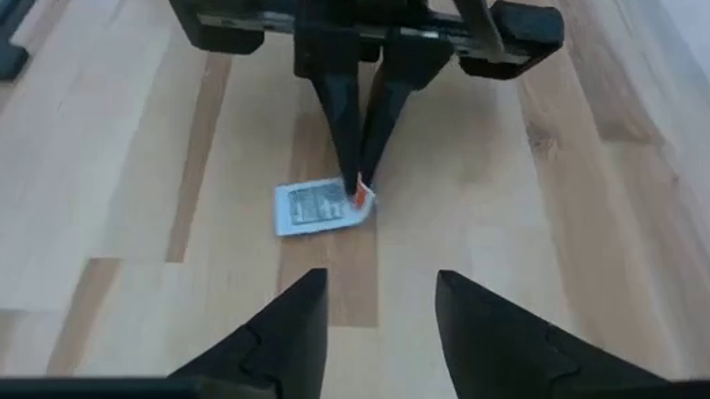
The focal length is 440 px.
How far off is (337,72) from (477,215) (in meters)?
0.10

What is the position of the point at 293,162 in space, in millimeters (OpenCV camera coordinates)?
(-32, -19, 232)

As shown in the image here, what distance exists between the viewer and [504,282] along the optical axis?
0.669ft

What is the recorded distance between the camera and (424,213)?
0.22 metres

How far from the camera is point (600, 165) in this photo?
0.812 feet

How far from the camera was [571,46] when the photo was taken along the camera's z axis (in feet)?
0.99

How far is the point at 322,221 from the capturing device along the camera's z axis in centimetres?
21.2

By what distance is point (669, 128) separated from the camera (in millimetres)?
267

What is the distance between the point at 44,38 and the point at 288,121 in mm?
169

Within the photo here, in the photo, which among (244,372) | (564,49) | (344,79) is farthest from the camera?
(564,49)

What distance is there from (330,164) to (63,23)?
204 millimetres

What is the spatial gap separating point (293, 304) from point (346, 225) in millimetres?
129

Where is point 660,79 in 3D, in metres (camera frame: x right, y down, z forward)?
(0.196, -0.077, 0.291)

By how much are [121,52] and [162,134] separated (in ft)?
0.25

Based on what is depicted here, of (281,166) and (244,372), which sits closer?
(244,372)

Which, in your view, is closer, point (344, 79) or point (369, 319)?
point (369, 319)

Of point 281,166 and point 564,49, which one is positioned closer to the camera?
point 281,166

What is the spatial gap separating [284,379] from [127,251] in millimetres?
167

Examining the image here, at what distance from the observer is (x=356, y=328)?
0.612 ft

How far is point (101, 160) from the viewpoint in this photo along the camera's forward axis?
0.736 ft

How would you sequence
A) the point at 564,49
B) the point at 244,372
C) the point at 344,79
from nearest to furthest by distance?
the point at 244,372 < the point at 344,79 < the point at 564,49

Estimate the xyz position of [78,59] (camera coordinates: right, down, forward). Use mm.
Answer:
(-168, -85, 264)

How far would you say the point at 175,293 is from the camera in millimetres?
189
